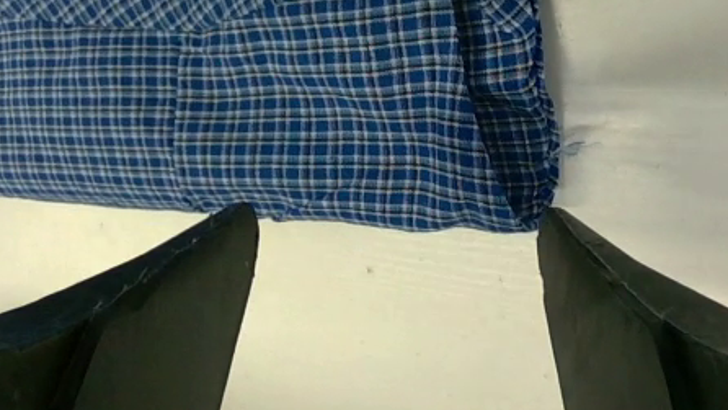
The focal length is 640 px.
Prompt: Can you confirm the cloth at (286, 25) lies to the right of the end effector? (Y/N)
Response: N

Prompt: What's the along-axis gap between the gripper tips and the cloth at (286, 25), in cm? Digits only.
Response: 7.1

